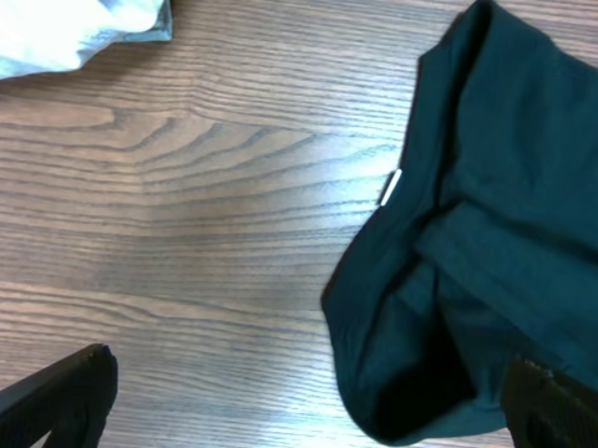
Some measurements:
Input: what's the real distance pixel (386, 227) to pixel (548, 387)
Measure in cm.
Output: 19.9
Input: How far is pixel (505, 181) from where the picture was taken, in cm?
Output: 26.4
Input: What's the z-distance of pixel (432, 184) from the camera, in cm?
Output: 27.0
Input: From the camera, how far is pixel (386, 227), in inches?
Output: 10.7
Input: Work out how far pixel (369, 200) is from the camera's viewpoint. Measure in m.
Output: 0.273
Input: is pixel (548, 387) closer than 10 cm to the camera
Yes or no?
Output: Yes
